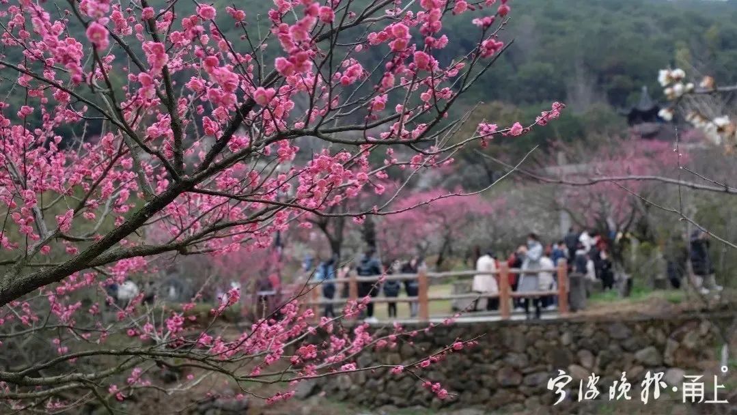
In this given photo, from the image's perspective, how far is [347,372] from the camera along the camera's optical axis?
3.15 m

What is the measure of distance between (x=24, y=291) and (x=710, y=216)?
10259mm

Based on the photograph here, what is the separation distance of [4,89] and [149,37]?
4.12 m

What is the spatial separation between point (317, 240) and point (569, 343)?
9978mm

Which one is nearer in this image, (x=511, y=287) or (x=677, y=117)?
(x=511, y=287)

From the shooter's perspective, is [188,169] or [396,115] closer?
[396,115]

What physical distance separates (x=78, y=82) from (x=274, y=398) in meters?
1.93

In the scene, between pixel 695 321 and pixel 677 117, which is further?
pixel 677 117

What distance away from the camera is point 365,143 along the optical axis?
7.55ft

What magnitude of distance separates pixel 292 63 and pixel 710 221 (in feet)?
33.1

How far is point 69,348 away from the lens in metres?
8.77

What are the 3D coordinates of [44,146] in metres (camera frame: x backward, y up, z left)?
(-5.02, 0.45, 2.38)

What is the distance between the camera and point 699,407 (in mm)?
8641

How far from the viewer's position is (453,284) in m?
14.2

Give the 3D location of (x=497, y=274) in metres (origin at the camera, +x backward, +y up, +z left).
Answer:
(-10.86, -1.06, -2.05)

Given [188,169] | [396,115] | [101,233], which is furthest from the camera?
[188,169]

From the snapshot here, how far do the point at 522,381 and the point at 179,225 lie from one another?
27.6 feet

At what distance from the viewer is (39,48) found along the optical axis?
3209mm

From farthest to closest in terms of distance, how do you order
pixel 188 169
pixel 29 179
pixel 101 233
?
1. pixel 188 169
2. pixel 101 233
3. pixel 29 179

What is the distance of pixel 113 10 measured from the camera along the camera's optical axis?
108 inches

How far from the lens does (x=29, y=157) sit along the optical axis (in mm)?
3842

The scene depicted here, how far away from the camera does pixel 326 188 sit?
2799 millimetres

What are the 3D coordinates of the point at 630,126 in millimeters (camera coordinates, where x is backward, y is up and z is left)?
(-21734, 2574, -8319)
